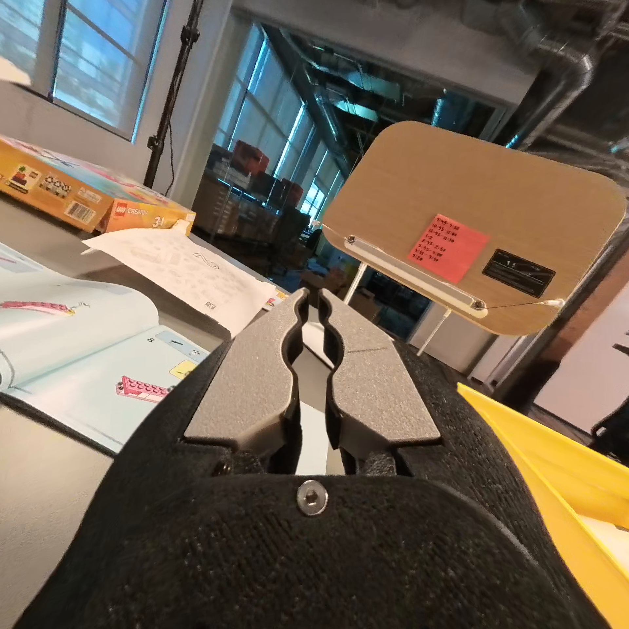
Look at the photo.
Question: How far is point x=5, y=297 from where the picture was taken (m)? No need to be exact. Just the number.
Answer: 0.2

Question: which one is more distant point x=511, y=101 or point x=368, y=369
Answer: point x=511, y=101

Question: How far does the camera sit from point x=168, y=299 (m)? No need to be exact. Just the number.
Answer: 0.3

Question: What distance is point x=399, y=314 from the camera at (m)? No need to be exact. Just the number.
Answer: 4.3

Question: I need the actual distance from point x=168, y=299 to point x=399, y=314, not the on-screen one. In m, please. No need to be exact. Just the number.
Answer: 4.3

Question: Say how far point x=613, y=6 is from point x=368, y=369. In m, please. No need to be exact. Just the number.
Answer: 3.1

